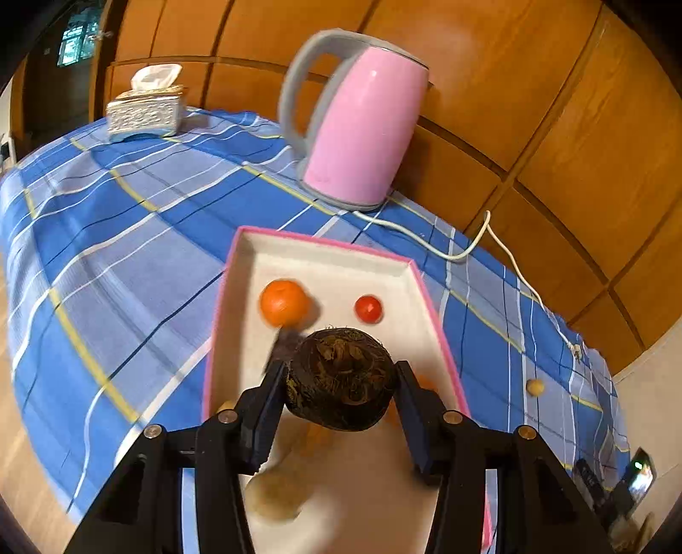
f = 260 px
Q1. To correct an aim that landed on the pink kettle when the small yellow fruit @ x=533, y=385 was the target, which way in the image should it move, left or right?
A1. right

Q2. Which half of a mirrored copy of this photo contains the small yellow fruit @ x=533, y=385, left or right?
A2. left

